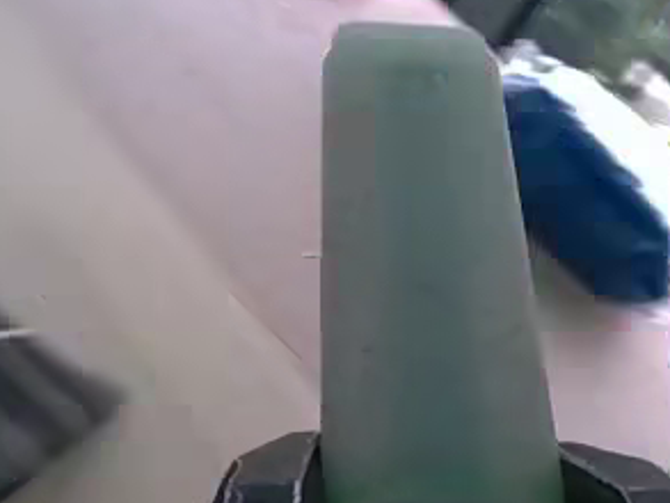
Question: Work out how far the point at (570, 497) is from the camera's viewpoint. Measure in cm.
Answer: I'd say 8.3 centimeters.

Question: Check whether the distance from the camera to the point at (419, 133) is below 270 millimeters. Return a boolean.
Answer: True

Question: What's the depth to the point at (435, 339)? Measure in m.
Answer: I'd say 0.094 meters.

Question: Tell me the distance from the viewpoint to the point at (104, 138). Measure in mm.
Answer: Maybe 343 millimeters.

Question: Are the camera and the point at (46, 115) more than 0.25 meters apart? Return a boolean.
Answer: True

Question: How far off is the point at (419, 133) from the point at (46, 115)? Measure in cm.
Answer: About 25.2 centimeters, straight-line.

